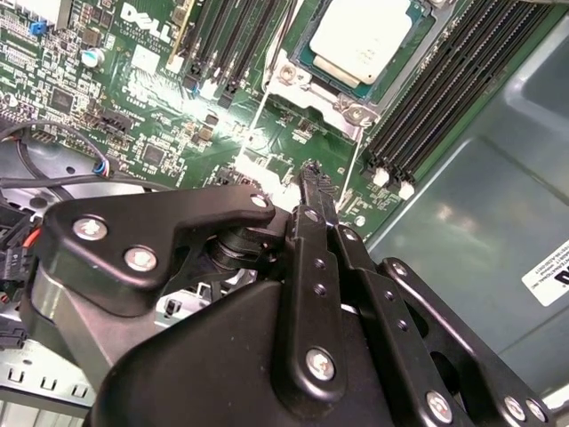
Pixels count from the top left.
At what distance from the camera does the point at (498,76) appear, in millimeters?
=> 200 mm.
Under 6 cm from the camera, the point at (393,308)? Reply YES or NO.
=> NO.
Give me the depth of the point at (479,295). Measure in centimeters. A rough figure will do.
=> 16 cm.
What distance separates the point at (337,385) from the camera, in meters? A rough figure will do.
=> 0.06 m.
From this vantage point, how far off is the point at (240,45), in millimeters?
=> 188 mm.
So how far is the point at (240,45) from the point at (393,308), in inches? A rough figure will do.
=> 6 in.
